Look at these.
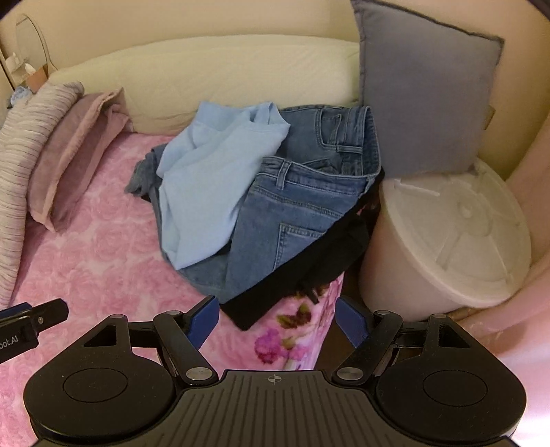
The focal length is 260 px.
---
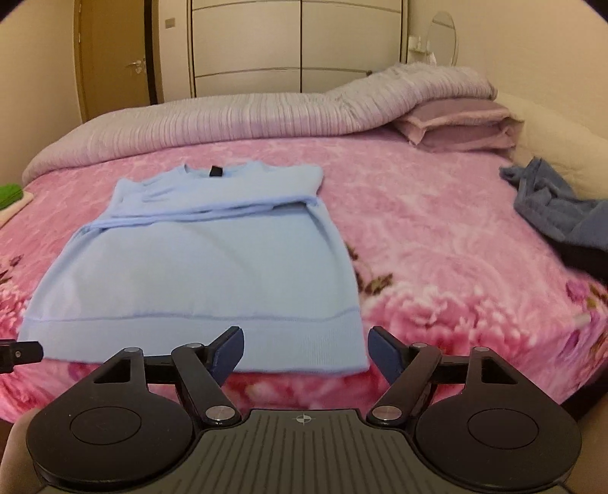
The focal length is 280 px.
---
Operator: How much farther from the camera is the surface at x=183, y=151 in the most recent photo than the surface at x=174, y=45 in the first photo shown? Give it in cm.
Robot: 23.2 cm
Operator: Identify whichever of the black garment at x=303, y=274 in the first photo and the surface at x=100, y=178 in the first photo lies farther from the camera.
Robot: the surface at x=100, y=178 in the first photo
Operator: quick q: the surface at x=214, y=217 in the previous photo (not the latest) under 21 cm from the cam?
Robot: no
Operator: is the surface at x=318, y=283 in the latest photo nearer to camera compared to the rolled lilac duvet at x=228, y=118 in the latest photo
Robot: yes
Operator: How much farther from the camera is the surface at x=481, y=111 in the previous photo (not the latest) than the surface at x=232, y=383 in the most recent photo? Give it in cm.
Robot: 16.0 cm
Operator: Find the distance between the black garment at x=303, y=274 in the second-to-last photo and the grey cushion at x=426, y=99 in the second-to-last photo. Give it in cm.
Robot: 41.9 cm
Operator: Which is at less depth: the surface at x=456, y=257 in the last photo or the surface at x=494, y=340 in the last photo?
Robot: the surface at x=494, y=340 in the last photo
